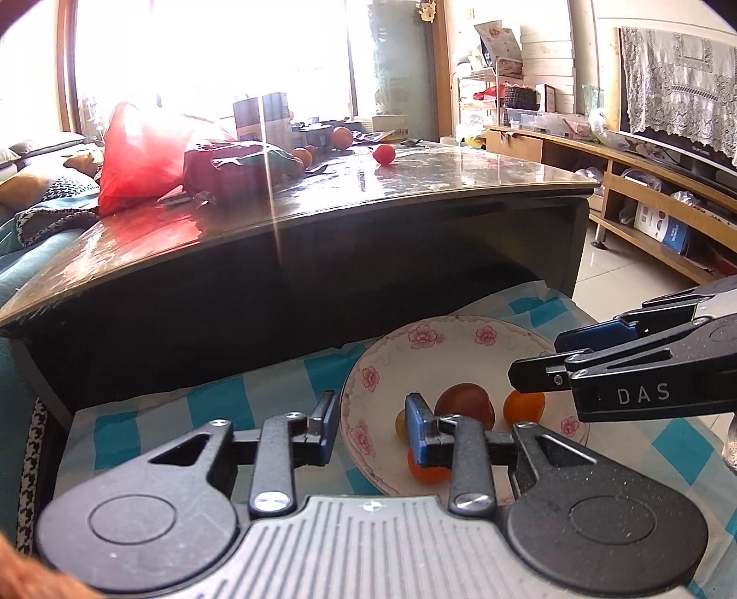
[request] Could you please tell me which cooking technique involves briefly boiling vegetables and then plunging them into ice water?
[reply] Blanching
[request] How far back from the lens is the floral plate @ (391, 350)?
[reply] 28.0 cm
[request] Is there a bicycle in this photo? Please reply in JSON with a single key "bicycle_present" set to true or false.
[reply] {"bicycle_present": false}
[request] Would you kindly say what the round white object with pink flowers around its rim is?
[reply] A plate
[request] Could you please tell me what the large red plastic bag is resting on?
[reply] The glossy table
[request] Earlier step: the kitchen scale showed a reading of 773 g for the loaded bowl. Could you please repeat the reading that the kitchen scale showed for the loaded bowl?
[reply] The kitchen scale showed 773 g for the loaded bowl.
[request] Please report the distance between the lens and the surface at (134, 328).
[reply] 22.8 cm
